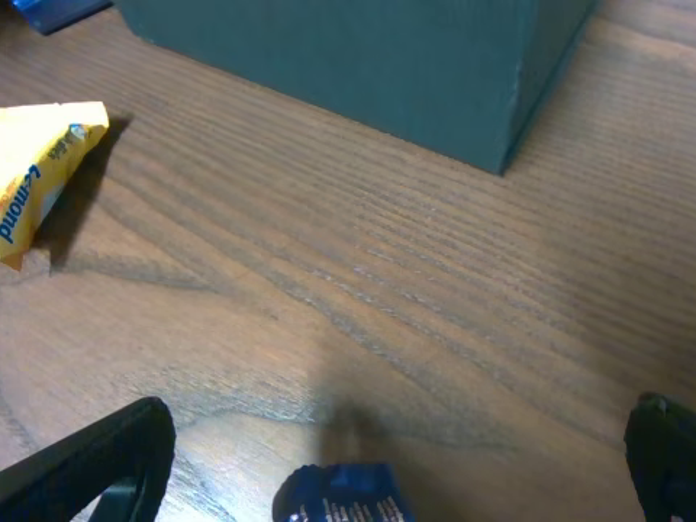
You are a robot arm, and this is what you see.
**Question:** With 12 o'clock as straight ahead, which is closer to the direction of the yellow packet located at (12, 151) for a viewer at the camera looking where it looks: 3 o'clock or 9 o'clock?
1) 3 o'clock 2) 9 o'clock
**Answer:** 2

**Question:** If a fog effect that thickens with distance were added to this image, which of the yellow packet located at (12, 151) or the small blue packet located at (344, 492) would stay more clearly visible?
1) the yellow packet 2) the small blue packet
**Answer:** 2

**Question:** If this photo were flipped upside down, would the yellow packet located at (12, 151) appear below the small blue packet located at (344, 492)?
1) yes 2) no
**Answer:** 1

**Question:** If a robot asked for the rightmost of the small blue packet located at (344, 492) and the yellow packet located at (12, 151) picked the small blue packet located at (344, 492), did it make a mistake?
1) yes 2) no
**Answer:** 2

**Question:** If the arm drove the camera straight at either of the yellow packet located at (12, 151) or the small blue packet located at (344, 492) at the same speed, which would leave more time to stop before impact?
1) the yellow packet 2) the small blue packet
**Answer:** 1

